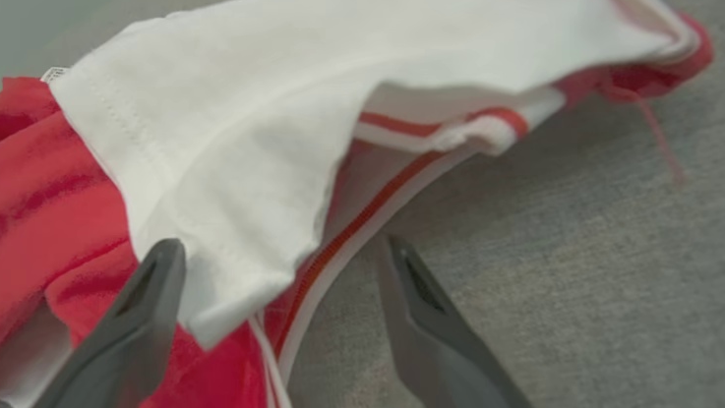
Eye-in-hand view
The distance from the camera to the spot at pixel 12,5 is 64.1 centimetres.
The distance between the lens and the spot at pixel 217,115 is 13.0 centimetres.
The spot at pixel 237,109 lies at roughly 12.8 centimetres from the camera.
